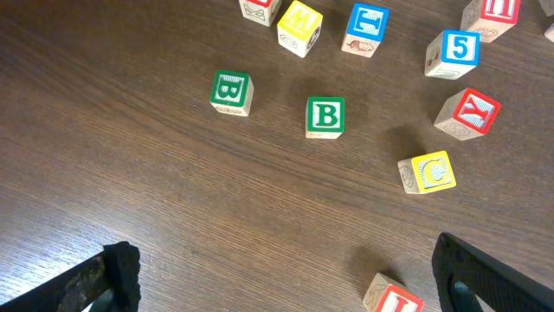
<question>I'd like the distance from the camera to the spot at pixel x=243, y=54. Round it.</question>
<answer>28 cm</answer>
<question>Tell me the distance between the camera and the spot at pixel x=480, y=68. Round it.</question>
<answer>26 cm</answer>
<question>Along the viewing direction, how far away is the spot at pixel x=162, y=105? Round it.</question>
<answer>27 cm</answer>
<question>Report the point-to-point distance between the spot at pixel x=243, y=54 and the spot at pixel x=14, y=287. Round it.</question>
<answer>31 cm</answer>
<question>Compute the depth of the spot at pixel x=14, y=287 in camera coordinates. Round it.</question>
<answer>26 cm</answer>
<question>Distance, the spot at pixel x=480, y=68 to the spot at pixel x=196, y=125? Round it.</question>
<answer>27 cm</answer>
